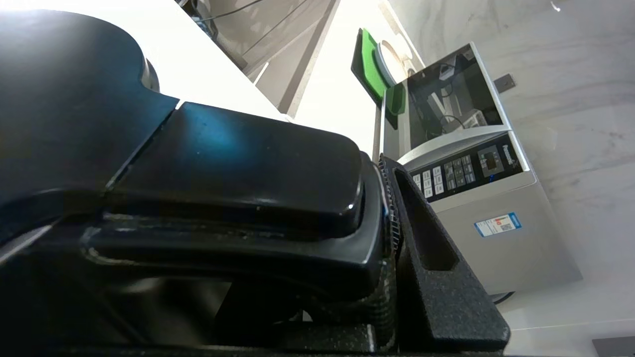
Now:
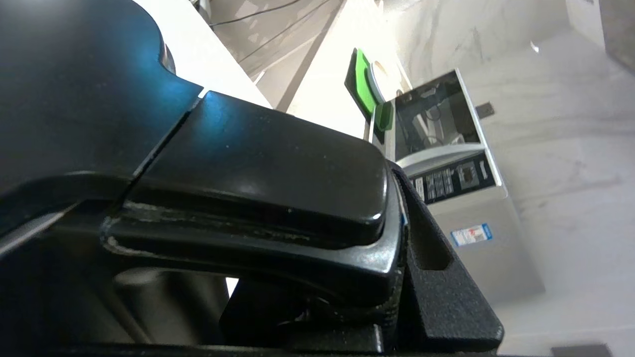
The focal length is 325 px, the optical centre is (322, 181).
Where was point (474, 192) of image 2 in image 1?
[499, 179]
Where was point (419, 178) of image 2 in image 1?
[437, 167]
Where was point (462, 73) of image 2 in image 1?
[478, 46]
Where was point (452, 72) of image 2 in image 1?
[467, 45]
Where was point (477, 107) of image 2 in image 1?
[496, 81]
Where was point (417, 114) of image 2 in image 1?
[432, 93]
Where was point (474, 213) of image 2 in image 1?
[499, 201]
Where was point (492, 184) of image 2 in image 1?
[518, 170]
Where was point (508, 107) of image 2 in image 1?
[530, 78]
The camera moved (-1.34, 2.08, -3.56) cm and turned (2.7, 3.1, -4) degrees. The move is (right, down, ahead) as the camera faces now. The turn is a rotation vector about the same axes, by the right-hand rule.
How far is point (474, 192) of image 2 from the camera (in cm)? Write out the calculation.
Same point in image 1: (499, 179)
Lens distortion: small
Without the rotation = (499, 179) rotated by (-2.7, -3.1, 4) degrees = (476, 206)
Disparity in y = 206 - 192 = 14 px
Pixels from centre = 206 - 181 = 25 px
Depth = (focal length * move down - pixels from centre * move ahead) / disparity = (325 * 2.08 - 25 * (-3.56)) / 14 = (676 - (-89)) / 14 = 765 / 14 = 54.6 cm
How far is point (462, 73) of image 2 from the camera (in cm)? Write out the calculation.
Same point in image 1: (478, 46)
Lens distortion: small
Without the rotation = (478, 46) rotated by (-2.7, -3.1, 4) degrees = (463, 77)
Disparity in y = 77 - 73 = 4 px, too small to triangulate
Depth by eye ~ 158.4 cm
